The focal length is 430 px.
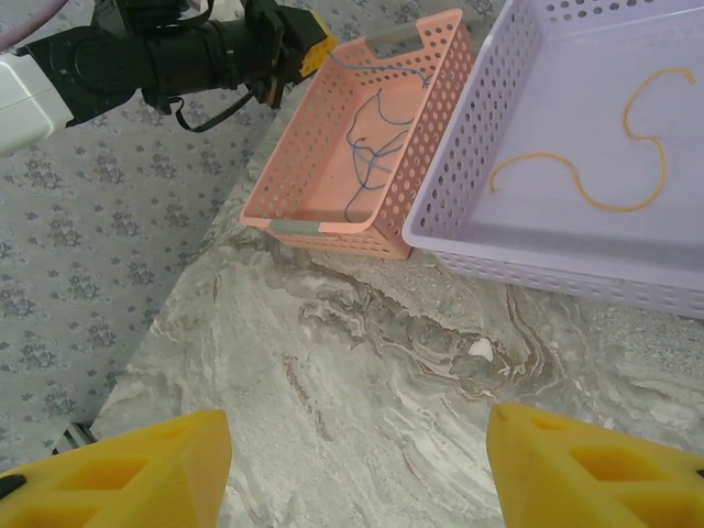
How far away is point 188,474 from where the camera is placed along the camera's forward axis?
0.242ft

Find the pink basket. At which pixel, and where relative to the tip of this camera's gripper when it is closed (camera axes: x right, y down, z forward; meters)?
(331, 226), offset (-0.022, -0.073, 0.323)

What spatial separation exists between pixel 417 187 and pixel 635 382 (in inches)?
9.93

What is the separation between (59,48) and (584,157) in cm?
43.8

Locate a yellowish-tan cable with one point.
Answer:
(630, 208)

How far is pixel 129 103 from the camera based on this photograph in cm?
67.0

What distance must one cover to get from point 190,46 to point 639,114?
1.315ft

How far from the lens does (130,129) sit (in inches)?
26.65

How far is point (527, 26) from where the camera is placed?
45.4 centimetres

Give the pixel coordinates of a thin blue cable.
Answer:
(369, 168)

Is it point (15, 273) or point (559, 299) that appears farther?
point (15, 273)

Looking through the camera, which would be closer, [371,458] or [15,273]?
[371,458]

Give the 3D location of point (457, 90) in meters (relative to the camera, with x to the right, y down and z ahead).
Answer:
(0.116, -0.195, 0.479)

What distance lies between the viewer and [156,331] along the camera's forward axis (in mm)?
663

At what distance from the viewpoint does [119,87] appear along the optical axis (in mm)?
341

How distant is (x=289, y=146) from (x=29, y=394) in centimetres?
52.9

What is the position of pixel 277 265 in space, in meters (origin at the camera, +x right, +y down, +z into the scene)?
(-0.101, 0.002, 0.572)

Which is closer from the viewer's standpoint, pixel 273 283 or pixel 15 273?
pixel 273 283

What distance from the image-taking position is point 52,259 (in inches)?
24.60

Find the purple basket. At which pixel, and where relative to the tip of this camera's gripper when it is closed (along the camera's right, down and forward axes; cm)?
(462, 122), offset (10.0, -16.7, 30.4)

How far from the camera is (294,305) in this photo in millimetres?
517
